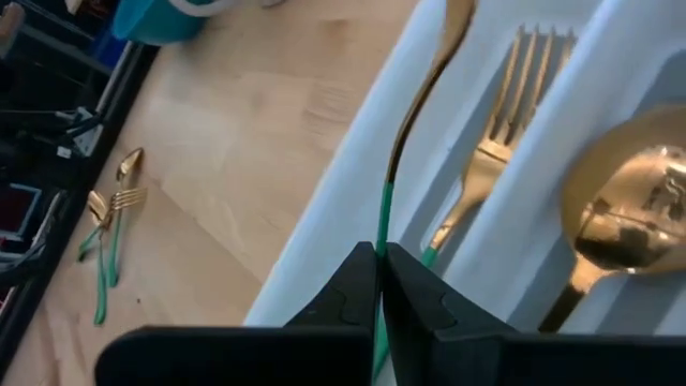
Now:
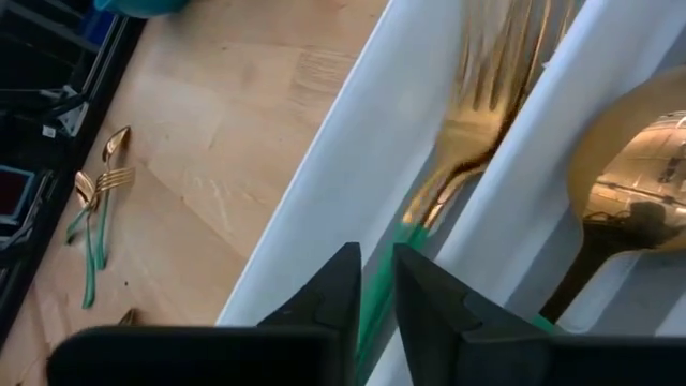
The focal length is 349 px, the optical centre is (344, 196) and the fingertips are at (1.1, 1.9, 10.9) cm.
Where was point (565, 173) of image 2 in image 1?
[559, 200]
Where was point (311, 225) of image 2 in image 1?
[329, 249]
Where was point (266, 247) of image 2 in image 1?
[286, 264]
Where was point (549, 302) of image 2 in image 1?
[547, 317]
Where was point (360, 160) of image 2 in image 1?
[375, 188]
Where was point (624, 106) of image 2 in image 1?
[610, 140]
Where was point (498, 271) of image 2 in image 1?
[501, 290]
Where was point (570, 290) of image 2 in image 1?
[566, 306]
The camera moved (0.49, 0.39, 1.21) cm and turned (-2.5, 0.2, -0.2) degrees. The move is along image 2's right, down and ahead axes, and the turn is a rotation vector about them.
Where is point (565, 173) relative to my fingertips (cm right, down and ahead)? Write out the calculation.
Same point in image 1: (559, 200)
Lens distortion: small
Corrected for the turn = (559, 200) rotated by (2.5, -0.2, 0.2) degrees = (557, 186)
Disparity in y = 186 - 173 = 13 px
Pixels from centre = 186 - 196 = -10 px
Depth = (focal length × move down - pixels from centre × move ahead) / disparity = (349 × 0.39 - (-10) × 1.21) / 13 = (136.11 - (-12.1)) / 13 = 148.21 / 13 = 11.4 cm
Right of the camera = (x - centre x) × depth / focal length = (565 - 344) × 11.4 / 349 = 7.2 cm
Down from the camera = (y - centre y) × depth / focal length = (173 - 196) × 11.4 / 349 = -0.8 cm
Offset = (right, down, depth) - fingertips = (7.2, -0.8, 11.4) - (1.1, 1.9, 10.9) = (6.1, -2.7, 0.5) cm
Would closing now pinch that exact spot? no
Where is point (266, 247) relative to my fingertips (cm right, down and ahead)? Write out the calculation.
Same point in image 1: (286, 264)
Lens distortion: small
Corrected for the turn = (286, 264) rotated by (2.5, -0.2, 0.2) degrees = (285, 248)
Disparity in x = 285 - 266 = 19 px
Pixels from centre = 285 - 344 = -59 px
Depth = (focal length × move right - pixels from centre × move ahead) / disparity = (349 × 0.49 - (-59) × 1.21) / 19 = (171.01 - (-71.39)) / 19 = 242.4 / 19 = 12.8 cm
Right of the camera = (x - centre x) × depth / focal length = (266 - 344) × 12.8 / 349 = -2.9 cm
Down from the camera = (y - centre y) × depth / focal length = (247 - 196) × 12.8 / 349 = 1.9 cm
Offset = (right, down, depth) - fingertips = (-2.9, 1.9, 12.8) - (1.1, 1.9, 10.9) = (-4.0, 0.0, 1.9) cm
Would closing now pinch that exact spot? no
